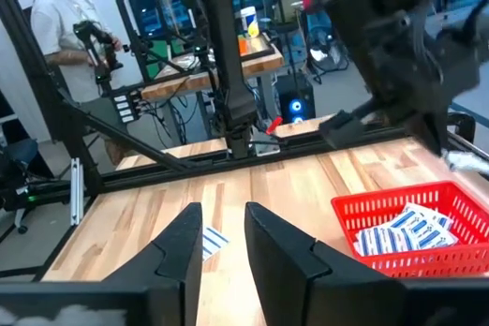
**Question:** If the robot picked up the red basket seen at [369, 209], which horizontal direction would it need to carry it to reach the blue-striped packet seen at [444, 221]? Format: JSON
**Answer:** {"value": "right"}

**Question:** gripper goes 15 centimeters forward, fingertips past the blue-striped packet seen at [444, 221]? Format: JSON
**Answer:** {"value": false}

